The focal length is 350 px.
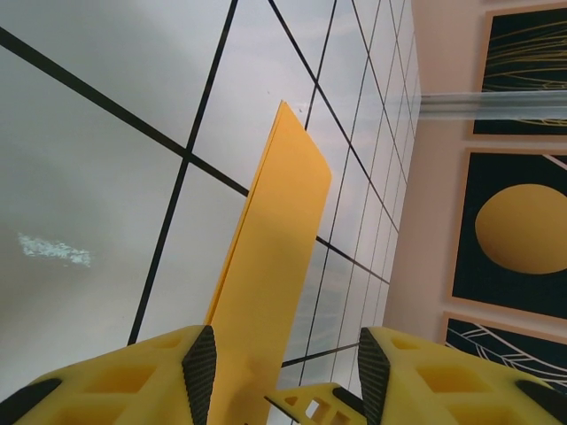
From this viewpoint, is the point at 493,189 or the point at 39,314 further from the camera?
the point at 493,189

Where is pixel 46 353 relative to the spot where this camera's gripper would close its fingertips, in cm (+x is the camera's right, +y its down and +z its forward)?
(-7.1, 0.7, 0.9)

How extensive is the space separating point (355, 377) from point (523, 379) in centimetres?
48.1

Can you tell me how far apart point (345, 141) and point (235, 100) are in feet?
0.575

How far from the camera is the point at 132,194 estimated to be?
0.403ft

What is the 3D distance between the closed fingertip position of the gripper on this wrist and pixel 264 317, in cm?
13.4

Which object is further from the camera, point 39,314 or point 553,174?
point 553,174

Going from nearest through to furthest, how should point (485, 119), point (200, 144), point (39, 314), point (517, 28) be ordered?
point (39, 314), point (200, 144), point (517, 28), point (485, 119)

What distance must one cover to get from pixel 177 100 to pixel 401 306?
0.660 m

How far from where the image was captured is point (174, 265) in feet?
0.476

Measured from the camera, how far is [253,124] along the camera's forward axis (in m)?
0.185

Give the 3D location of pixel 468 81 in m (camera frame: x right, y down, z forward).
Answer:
(0.374, -0.268, 0.698)

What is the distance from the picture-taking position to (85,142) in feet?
0.345

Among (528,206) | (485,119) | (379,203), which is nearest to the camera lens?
(379,203)

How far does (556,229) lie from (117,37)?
0.774 meters

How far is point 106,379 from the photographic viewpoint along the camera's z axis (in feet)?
0.225

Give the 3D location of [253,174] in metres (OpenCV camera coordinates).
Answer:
(-0.015, -0.022, 0.191)

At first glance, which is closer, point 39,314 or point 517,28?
point 39,314

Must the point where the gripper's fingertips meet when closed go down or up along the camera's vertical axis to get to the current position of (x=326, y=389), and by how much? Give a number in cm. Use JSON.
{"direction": "down", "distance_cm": 5.9}

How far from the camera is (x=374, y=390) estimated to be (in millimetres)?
81

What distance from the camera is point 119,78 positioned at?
112 mm

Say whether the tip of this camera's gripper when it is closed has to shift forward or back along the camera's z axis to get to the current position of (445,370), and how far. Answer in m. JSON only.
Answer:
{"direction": "back", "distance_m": 0.023}

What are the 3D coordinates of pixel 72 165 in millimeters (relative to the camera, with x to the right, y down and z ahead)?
(-62, -15, 102)

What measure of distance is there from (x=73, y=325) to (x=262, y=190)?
118 millimetres

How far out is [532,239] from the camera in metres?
0.648

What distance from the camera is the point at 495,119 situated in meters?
0.732

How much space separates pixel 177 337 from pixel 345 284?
320 mm
